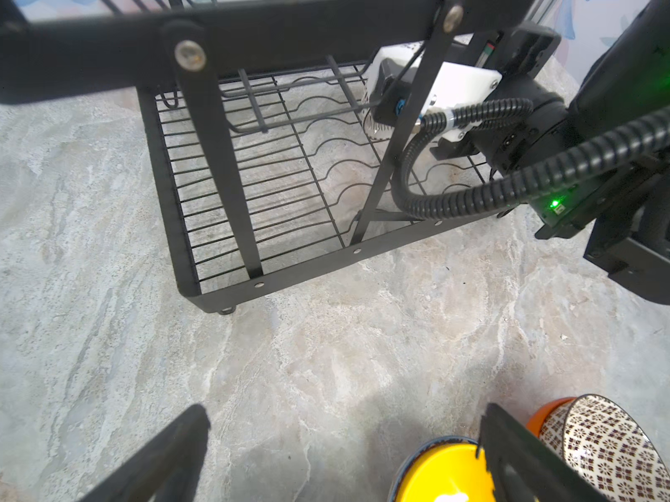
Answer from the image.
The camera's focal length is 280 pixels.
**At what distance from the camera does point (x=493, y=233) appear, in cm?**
37.2

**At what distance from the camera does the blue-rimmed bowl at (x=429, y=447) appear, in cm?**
21.7

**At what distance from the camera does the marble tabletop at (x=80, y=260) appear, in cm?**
29.5

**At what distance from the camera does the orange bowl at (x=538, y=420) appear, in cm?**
24.2

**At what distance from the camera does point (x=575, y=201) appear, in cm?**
18.0

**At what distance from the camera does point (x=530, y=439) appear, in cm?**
7.2

